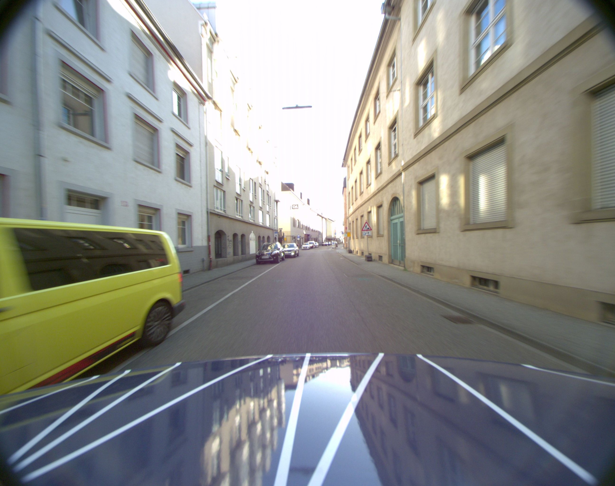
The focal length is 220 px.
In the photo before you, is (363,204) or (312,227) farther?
(312,227)

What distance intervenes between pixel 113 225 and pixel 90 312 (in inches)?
219

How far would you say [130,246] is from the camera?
129 inches

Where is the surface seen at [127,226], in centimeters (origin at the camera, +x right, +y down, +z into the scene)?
(-594, -60, 706)

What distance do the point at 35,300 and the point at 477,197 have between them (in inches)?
343

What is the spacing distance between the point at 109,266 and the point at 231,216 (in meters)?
13.6

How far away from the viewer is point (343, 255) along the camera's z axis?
80.4 ft

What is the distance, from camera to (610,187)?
3489 millimetres

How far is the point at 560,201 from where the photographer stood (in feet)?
13.2

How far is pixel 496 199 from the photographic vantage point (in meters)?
5.60

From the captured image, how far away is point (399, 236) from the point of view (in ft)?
39.6

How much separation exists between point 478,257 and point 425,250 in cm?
277

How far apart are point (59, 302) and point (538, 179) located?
25.4ft

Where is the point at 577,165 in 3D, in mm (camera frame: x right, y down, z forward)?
(4671, -1391, 3754)

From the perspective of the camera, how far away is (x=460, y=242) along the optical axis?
670 cm

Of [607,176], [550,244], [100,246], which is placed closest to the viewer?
[100,246]

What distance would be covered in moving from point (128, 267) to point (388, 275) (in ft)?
32.3

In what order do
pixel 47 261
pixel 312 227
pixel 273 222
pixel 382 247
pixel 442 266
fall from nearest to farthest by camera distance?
1. pixel 47 261
2. pixel 442 266
3. pixel 382 247
4. pixel 273 222
5. pixel 312 227

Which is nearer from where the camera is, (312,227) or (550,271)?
(550,271)

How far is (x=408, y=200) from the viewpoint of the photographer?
10.1 meters

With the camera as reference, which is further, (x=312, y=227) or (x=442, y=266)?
(x=312, y=227)

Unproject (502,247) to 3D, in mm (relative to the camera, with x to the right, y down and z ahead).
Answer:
(4728, 50, 5271)

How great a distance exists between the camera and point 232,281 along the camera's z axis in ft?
32.4
